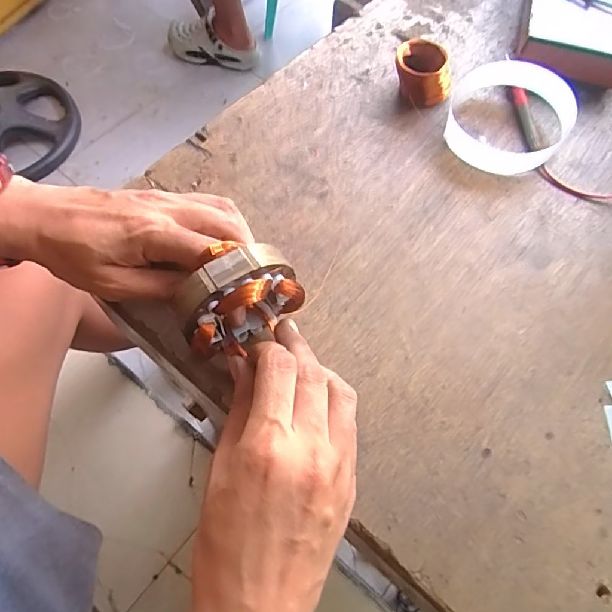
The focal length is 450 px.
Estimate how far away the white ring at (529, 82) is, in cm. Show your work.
Edges: (447, 118), (577, 118)
Real size ≈ 10.5 cm
Apparent size = 577 - 447 = 130 px
Depth = focal length · real size / apparent size = 450 · 10.5 / 130 = 36.3 cm
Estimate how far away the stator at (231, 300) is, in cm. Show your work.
Edges: (175, 300), (305, 299)
Real size ≈ 7.6 cm
Apparent size = √((305 - 175)² + (300 - 299)²) = 130 px
Depth = focal length · real size / apparent size = 450 · 7.6 / 130 = 26.3 cm
